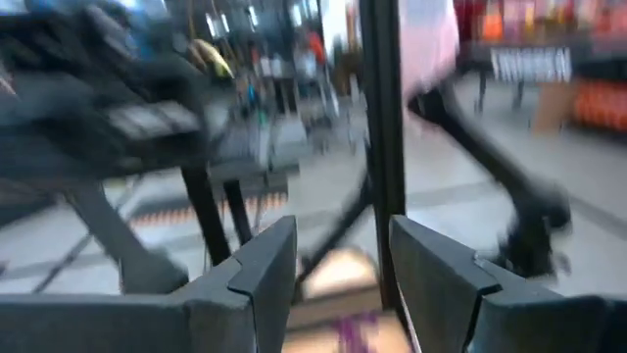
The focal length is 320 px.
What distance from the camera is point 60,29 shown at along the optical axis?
7.68 inches

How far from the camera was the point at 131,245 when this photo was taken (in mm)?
452

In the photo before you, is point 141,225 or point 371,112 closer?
point 371,112

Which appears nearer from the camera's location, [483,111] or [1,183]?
[1,183]

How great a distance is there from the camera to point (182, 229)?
2480mm

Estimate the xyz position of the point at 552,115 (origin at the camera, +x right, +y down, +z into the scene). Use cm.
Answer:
(237.2, -64.8, 315.2)

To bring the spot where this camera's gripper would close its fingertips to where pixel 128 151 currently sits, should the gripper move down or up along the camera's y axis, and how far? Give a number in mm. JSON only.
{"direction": "up", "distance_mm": 36}

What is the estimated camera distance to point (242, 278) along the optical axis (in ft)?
0.212

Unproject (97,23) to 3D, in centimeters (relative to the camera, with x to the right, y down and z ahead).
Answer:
(-13.8, -9.9, 19.8)

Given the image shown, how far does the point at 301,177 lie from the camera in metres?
3.099

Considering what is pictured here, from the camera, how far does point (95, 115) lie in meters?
0.180

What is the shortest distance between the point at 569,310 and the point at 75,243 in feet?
10.426

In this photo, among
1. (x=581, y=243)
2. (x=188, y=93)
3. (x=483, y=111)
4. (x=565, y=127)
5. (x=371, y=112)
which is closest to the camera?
(x=188, y=93)

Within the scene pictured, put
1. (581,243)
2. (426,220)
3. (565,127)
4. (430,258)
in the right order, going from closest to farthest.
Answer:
(430,258) < (581,243) < (426,220) < (565,127)

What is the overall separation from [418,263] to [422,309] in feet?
0.039

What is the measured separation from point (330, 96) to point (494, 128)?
1.876m

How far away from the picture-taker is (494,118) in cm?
388.8

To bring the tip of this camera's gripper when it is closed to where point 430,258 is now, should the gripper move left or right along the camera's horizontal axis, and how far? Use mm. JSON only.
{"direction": "right", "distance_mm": 18}

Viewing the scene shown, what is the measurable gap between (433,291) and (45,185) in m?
0.190

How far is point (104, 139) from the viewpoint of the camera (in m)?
0.182

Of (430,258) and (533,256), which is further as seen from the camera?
(533,256)

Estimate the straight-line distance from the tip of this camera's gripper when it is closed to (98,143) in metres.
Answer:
0.158

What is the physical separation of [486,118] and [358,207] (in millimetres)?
4144

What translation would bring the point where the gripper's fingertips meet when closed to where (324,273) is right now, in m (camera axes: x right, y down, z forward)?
(0.007, 0.161, 0.504)

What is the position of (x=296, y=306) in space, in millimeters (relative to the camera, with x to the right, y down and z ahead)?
(-33, 213, 533)

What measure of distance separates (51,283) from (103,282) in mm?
399

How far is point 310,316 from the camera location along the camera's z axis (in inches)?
20.09
